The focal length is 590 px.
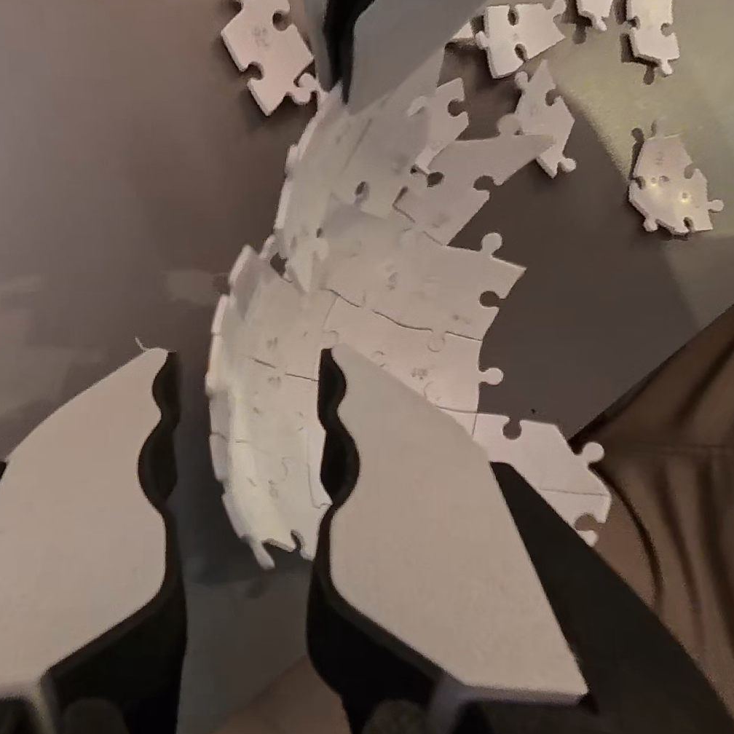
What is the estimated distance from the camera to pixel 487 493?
3.58 inches

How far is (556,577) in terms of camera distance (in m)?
0.079

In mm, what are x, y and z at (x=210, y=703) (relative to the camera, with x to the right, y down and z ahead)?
(-48, 103, 167)

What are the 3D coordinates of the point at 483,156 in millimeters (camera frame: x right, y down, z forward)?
(33, -64, 197)

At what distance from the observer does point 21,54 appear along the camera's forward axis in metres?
0.145

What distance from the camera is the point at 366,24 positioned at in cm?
10.9

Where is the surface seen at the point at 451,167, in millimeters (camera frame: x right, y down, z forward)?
(22, -58, 185)

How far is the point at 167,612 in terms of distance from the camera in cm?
6.6

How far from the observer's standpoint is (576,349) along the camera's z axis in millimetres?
259

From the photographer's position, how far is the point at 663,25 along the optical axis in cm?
29.0

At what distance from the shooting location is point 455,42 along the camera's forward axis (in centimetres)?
22.8

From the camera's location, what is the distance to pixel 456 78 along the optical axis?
22.8cm
